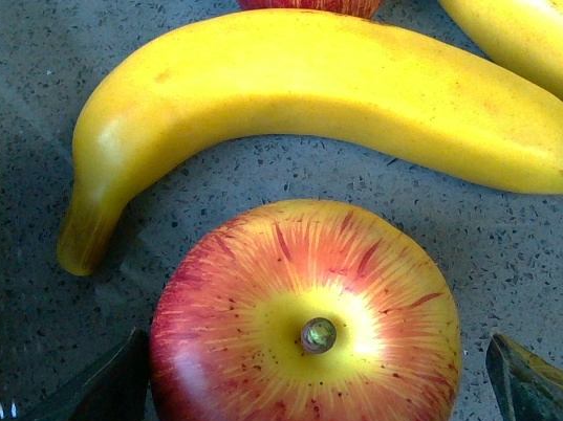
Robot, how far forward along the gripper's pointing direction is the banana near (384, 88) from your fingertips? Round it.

Estimated 6 centimeters.

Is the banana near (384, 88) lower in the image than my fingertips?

Nope.

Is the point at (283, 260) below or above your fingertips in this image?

The point at (283, 260) appears above the fingertips in the image.

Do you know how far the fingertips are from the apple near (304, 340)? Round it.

The gap is 2 centimeters.

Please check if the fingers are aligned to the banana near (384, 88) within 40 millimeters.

nope

